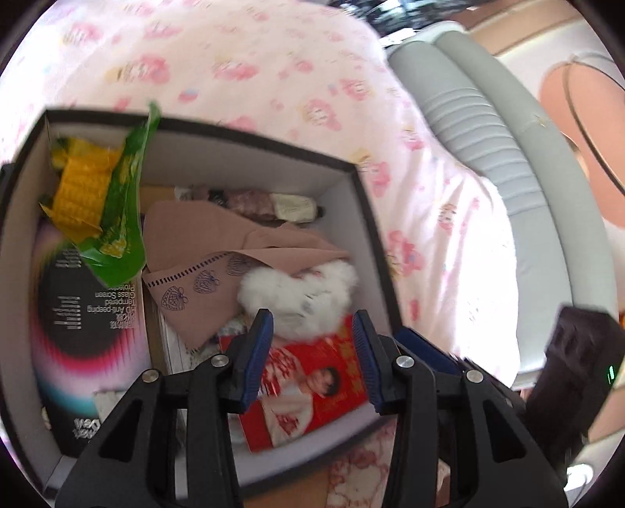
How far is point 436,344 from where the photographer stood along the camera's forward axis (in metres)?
0.358

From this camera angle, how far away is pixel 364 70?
0.551 m

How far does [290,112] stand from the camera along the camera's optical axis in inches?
13.94

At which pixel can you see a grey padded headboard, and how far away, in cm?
(488, 129), 61.4 cm

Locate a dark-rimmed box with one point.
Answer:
(352,171)

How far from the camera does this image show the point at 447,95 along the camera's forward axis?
0.707m

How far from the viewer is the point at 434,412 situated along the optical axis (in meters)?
0.052

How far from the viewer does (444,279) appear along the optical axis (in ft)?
1.335

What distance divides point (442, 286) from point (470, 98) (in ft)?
2.767

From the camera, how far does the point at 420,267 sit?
411 mm

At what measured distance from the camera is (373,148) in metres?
0.455

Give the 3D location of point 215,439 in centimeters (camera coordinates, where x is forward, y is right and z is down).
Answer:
(4.5, -2.5, 4.8)

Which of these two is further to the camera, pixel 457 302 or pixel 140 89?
pixel 457 302

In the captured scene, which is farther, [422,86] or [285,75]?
[422,86]

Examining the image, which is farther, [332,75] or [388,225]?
[332,75]

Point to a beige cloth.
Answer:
(219, 251)

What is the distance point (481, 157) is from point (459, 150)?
90 millimetres

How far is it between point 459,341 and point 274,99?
54.9cm

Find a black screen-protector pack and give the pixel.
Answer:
(86,309)

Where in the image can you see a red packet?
(312,383)

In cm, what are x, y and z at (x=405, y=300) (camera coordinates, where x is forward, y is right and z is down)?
(37.4, 15.8, 7.5)

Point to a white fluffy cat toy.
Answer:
(300, 294)

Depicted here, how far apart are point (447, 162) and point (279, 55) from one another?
0.505 metres
